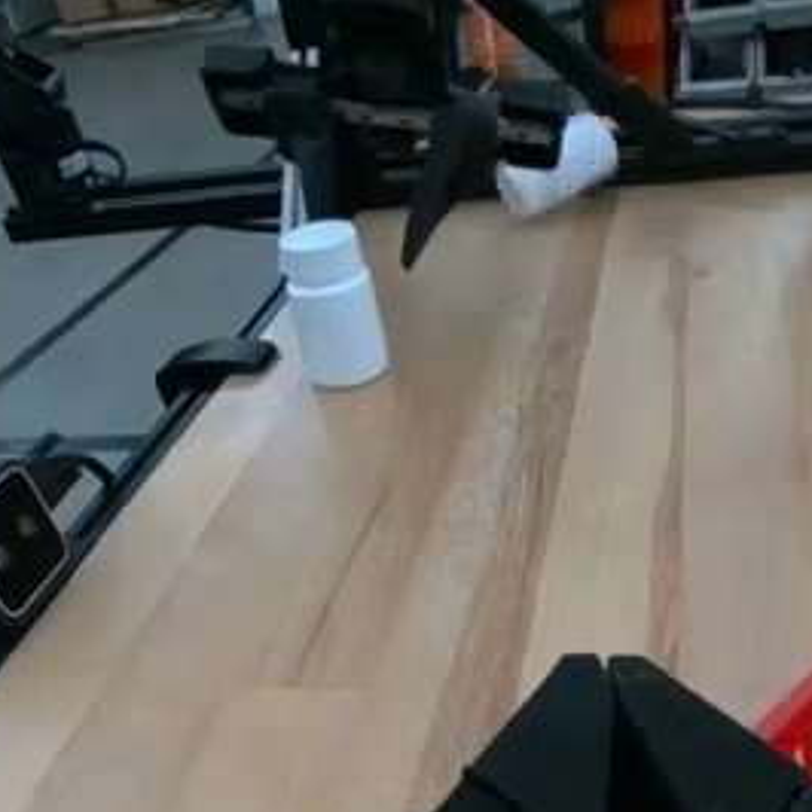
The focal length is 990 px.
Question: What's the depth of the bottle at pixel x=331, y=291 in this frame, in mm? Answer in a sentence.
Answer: From the lens, the bottle at pixel x=331, y=291 is about 453 mm away.

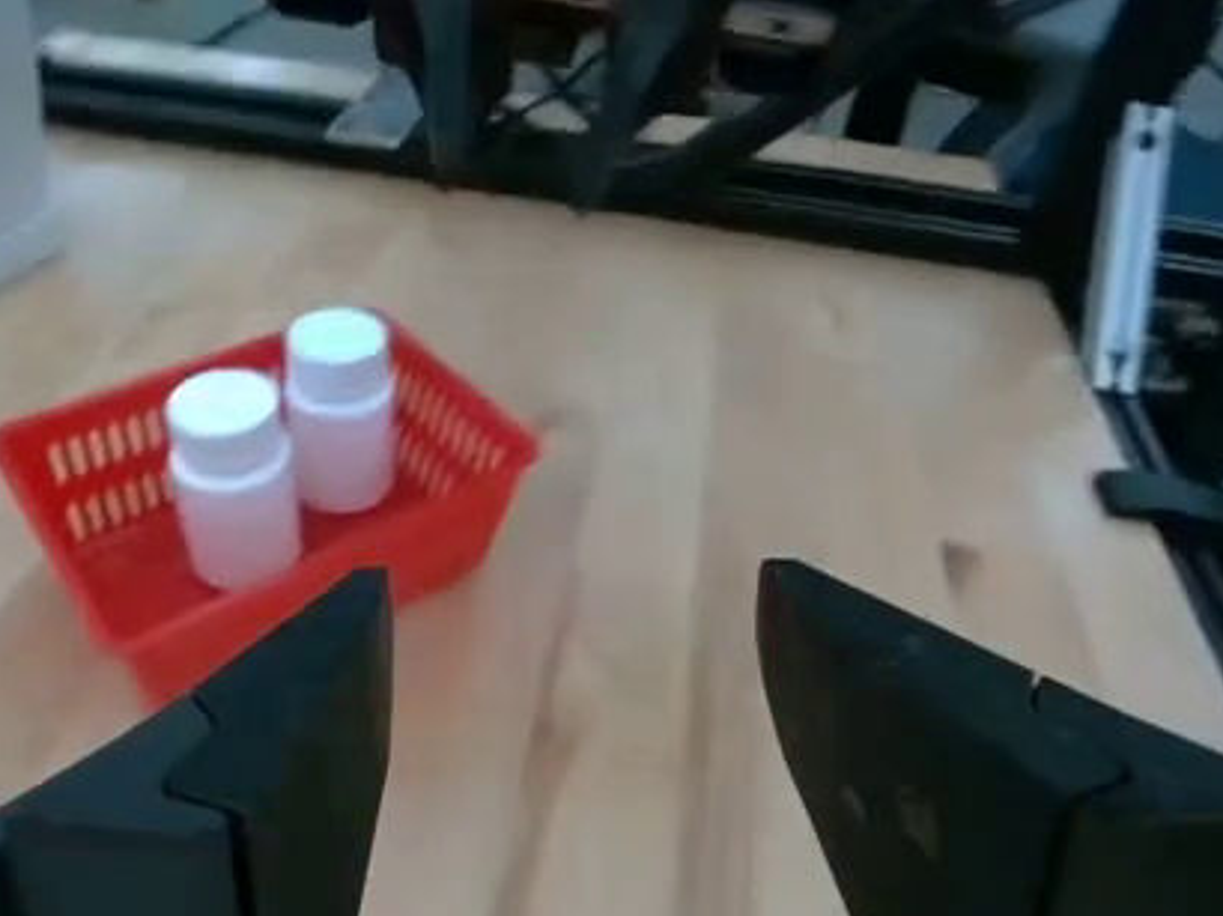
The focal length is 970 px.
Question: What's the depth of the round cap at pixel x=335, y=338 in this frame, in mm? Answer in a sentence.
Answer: From the lens, the round cap at pixel x=335, y=338 is about 343 mm away.

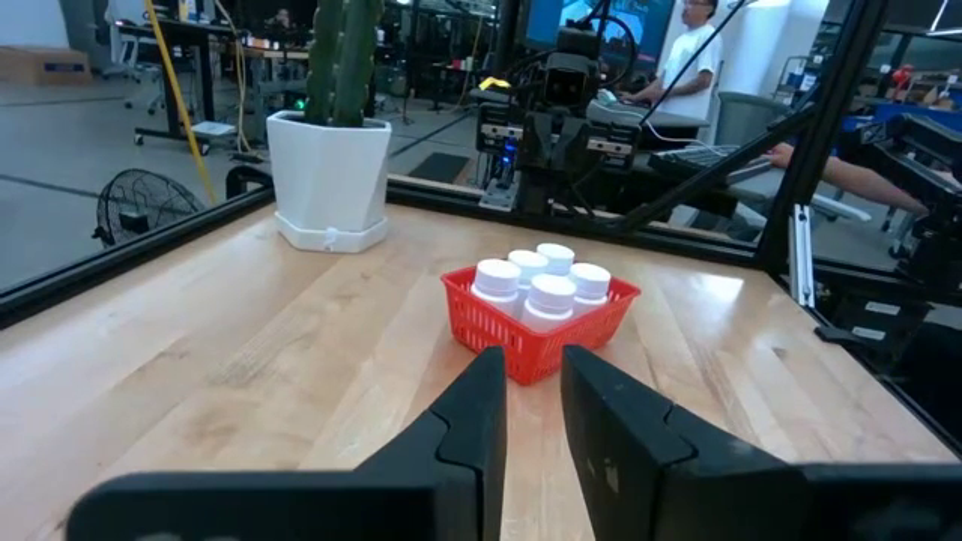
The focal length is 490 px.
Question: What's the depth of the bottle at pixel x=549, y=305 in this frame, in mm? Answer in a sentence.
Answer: From the lens, the bottle at pixel x=549, y=305 is about 378 mm away.

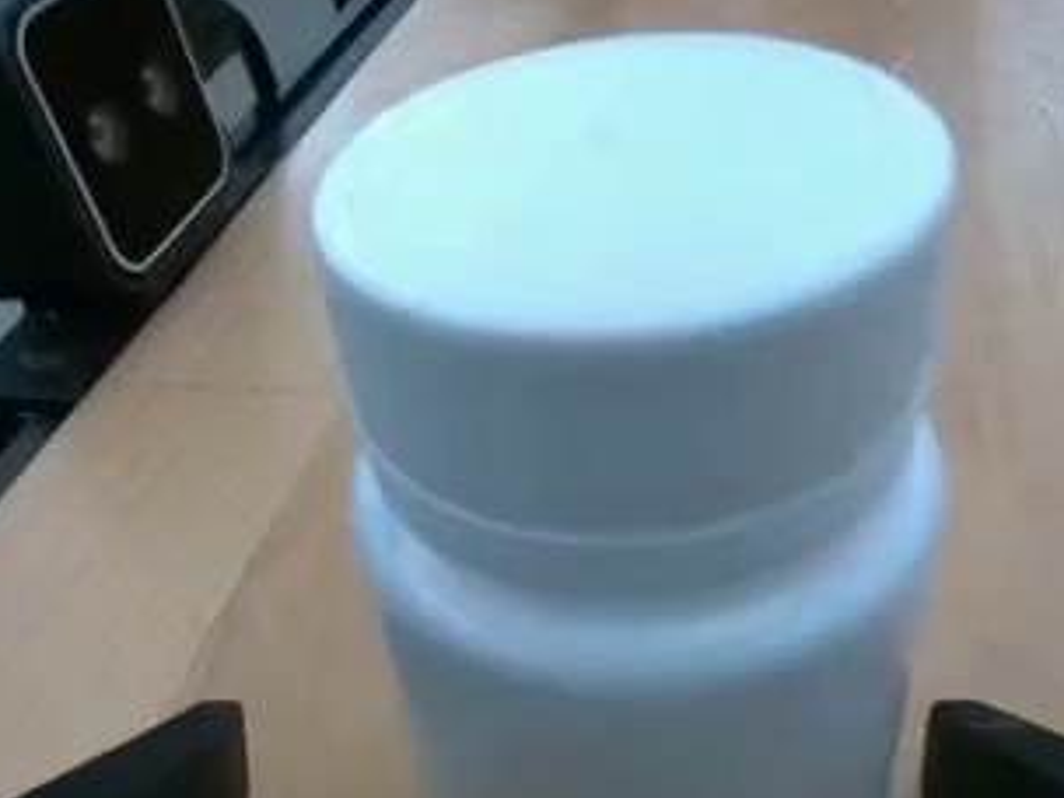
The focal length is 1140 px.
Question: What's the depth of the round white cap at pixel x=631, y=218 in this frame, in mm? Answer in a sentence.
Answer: From the lens, the round white cap at pixel x=631, y=218 is about 59 mm away.

